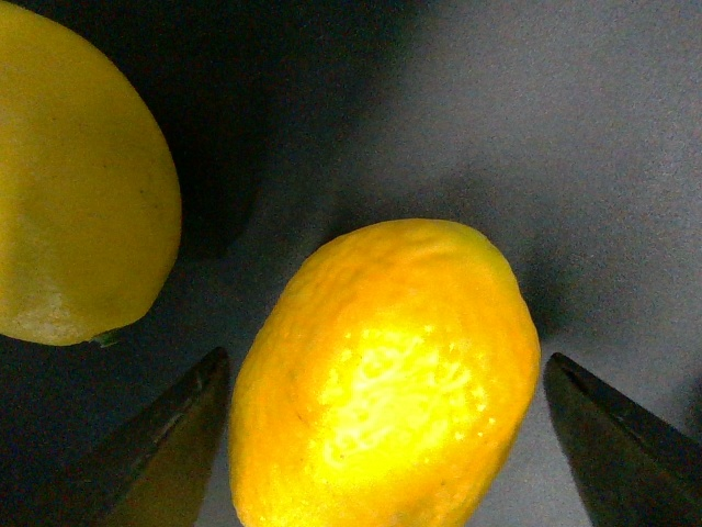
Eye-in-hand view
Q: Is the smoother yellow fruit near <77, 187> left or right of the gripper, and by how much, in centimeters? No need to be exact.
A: left 6
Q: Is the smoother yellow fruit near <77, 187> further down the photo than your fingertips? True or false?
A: false
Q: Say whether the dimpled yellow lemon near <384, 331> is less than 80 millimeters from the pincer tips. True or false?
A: true
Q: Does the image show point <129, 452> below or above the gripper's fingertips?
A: below
